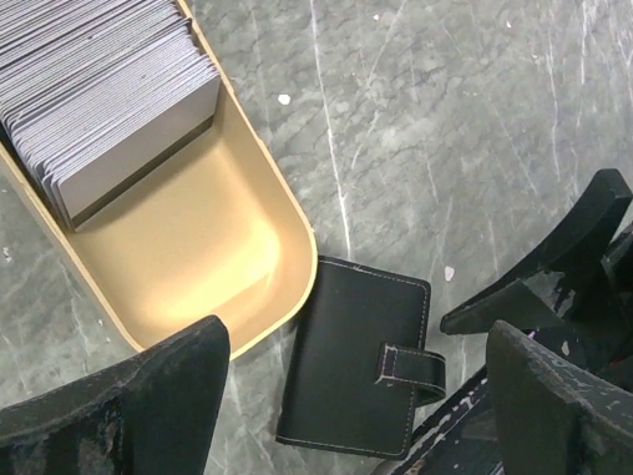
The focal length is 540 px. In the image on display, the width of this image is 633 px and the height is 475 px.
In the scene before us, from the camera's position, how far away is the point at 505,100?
0.419 metres

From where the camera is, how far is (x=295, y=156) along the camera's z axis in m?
0.328

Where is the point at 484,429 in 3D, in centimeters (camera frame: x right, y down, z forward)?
(8.1, 9.3, 24.8)

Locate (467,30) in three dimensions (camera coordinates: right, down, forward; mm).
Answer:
(117, -159, 409)

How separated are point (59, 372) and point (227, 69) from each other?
18.1cm

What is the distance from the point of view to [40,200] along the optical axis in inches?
9.30

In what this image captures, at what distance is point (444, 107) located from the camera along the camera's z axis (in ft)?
1.271

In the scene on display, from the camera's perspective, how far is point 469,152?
39.3cm

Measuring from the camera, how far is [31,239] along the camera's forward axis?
0.261 m

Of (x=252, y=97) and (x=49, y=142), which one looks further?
(x=252, y=97)

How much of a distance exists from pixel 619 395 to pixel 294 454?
9.69 inches

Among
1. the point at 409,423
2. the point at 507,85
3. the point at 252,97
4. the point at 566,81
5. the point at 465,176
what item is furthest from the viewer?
the point at 566,81

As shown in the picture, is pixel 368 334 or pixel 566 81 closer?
pixel 368 334

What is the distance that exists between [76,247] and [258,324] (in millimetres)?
91

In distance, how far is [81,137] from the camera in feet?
0.725

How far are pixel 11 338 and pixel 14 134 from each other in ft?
0.313

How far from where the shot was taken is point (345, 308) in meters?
0.308

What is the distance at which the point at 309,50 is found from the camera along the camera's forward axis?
34.2 centimetres

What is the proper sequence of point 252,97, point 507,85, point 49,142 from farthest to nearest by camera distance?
point 507,85, point 252,97, point 49,142

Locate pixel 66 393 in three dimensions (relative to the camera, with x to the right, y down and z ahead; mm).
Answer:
(-43, 27, 96)

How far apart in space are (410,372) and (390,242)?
0.088 metres

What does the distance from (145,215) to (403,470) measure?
0.719 feet

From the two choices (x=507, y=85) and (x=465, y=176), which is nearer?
(x=465, y=176)
